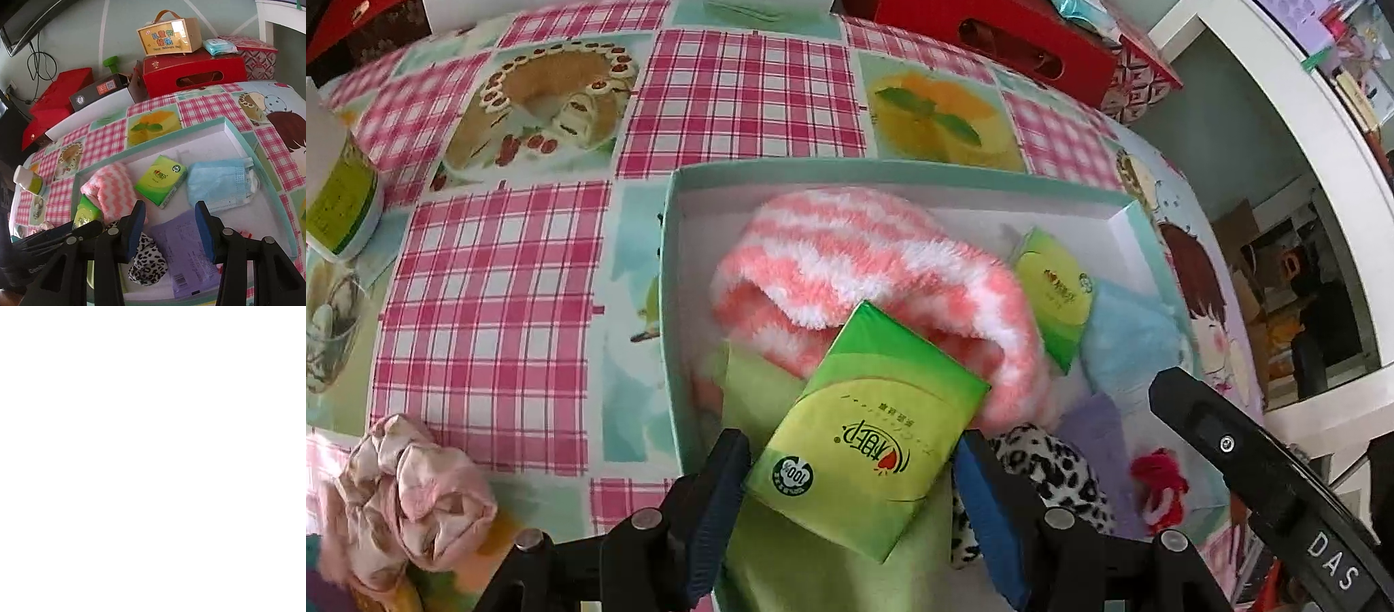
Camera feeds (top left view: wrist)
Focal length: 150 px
distance the surface at [92, 155] to the teal-rimmed white box at pixel [227, 122] = 28 centimetres
the teal-rimmed white box at pixel [227, 122]-the purple packet at pixel [185, 254] closer to camera = The purple packet
more remote of the leopard scrunchie at pixel [148, 261] and the blue mask pack at pixel [220, 183] = The blue mask pack
3D distance between the surface at [250, 231] and the blue mask pack at pixel [220, 183] = 7 centimetres
camera-to-surface at [250, 231] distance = 12 centimetres
measured depth of the surface at [71, 91] = 44 centimetres
estimated depth of the surface at [145, 83] = 40 centimetres
